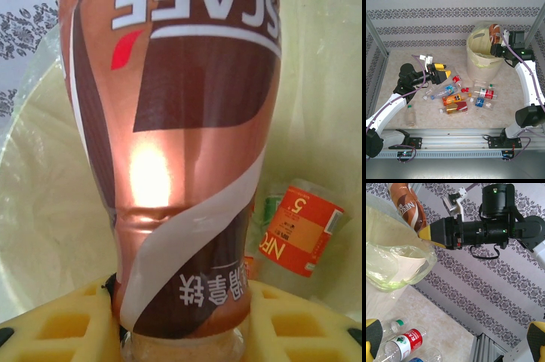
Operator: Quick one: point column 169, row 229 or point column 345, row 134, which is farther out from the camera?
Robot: Point column 345, row 134 is the farther one.
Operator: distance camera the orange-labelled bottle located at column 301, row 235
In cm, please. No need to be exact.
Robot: It's 28 cm away.
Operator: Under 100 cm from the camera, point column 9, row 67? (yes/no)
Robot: Yes.
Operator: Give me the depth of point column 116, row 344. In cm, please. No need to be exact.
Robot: Close to 7 cm.
